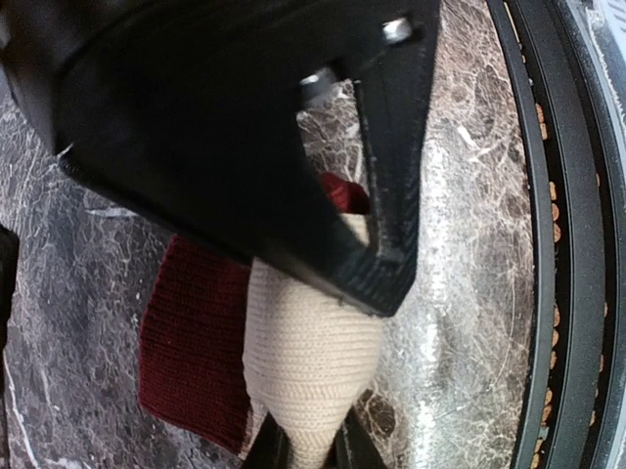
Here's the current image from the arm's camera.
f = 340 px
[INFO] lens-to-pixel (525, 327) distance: 4 inches
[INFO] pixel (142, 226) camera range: 5 inches
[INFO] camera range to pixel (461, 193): 4 inches
